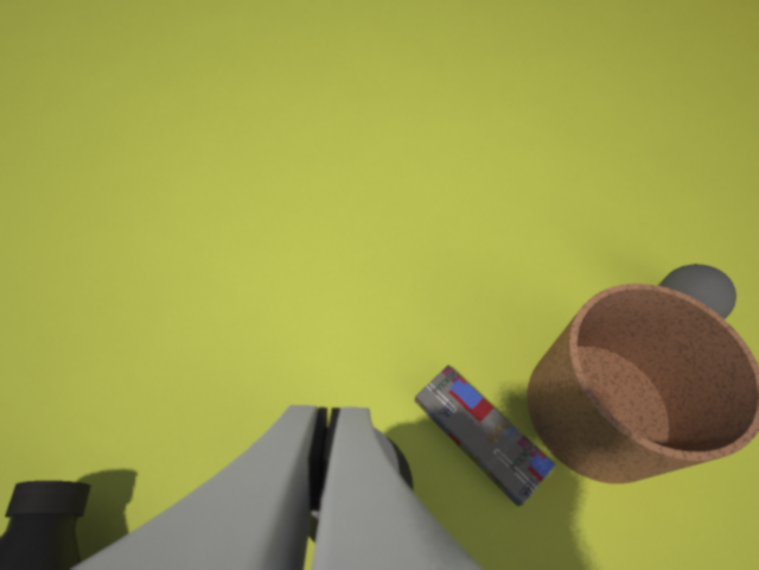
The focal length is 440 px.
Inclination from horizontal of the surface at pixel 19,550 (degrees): 28
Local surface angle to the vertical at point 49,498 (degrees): 59
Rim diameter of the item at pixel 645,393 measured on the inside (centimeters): 8
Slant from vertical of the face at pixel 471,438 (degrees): 89
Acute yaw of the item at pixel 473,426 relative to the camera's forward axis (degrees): 43
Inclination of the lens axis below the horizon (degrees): 58
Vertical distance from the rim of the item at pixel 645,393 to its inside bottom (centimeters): 7
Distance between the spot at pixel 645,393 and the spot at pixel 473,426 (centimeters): 11
